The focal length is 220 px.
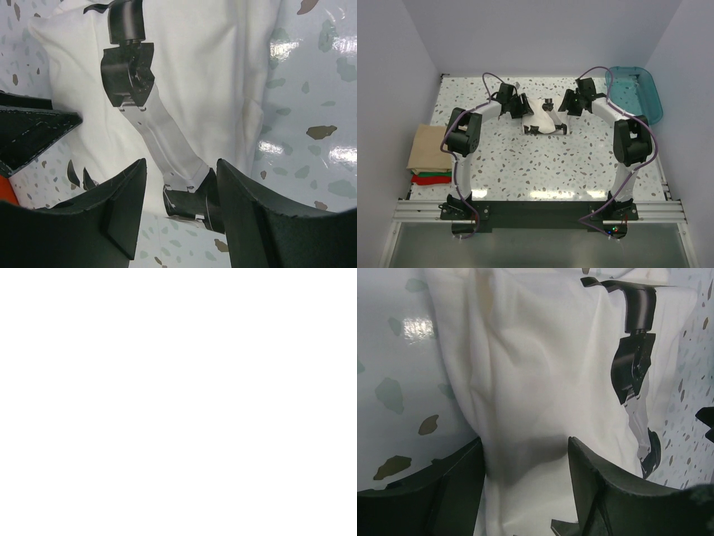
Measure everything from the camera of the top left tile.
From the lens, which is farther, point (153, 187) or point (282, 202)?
point (153, 187)

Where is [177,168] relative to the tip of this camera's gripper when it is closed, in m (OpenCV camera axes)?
(-0.004, 0.011, 0.058)

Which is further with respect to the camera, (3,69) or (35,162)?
(35,162)

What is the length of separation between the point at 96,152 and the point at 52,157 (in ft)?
0.553

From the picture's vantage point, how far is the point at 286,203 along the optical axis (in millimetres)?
74

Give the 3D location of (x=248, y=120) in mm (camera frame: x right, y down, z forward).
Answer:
(56, -14, 187)

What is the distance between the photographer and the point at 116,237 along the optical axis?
83mm

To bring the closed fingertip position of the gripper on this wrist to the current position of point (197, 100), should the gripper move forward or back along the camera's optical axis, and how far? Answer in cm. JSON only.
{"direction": "forward", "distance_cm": 2.6}

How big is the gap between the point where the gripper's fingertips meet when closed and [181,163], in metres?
0.055

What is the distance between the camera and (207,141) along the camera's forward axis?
185 millimetres

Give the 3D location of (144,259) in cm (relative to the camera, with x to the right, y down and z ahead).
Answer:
(-5.7, 18.0, 32.2)

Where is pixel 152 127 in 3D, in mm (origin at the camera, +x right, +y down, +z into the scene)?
(-28, -9, 200)

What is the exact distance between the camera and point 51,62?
24.3 centimetres

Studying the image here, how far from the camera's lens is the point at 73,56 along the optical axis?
0.222 m

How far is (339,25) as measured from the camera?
5.64 inches

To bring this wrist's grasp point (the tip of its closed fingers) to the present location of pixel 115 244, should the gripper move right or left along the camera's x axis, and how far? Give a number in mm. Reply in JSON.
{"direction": "left", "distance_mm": 24}

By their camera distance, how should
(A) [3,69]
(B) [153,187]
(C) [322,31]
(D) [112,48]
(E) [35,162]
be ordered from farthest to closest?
(E) [35,162] → (A) [3,69] → (B) [153,187] → (D) [112,48] → (C) [322,31]

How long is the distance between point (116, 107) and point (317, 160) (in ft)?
0.587

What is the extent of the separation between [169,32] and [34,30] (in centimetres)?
15.9

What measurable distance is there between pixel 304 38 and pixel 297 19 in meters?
0.014

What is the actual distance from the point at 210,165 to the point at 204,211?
4.3 cm

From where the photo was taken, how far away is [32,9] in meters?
0.274

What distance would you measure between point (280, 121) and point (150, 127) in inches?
4.40

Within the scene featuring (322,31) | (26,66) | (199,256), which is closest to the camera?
(322,31)

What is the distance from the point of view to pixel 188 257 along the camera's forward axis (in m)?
0.276

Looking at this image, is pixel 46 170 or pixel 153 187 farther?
pixel 46 170

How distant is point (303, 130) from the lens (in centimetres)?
17.2
